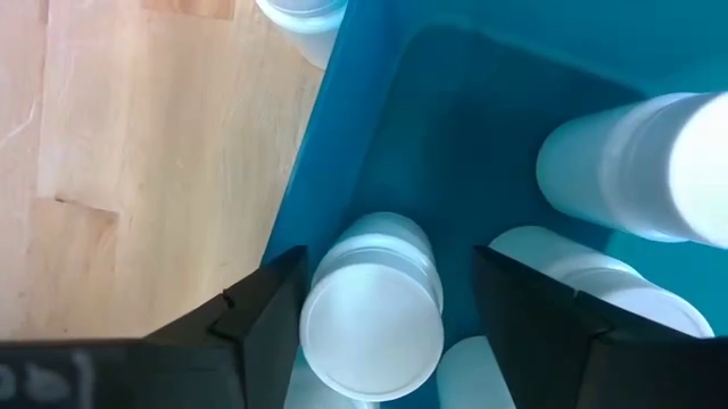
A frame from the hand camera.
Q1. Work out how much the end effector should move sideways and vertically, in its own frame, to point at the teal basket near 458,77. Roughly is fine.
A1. Move 0.03 m right and 0.05 m up.

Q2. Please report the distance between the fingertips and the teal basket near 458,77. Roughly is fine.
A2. 0.09 m, roughly.

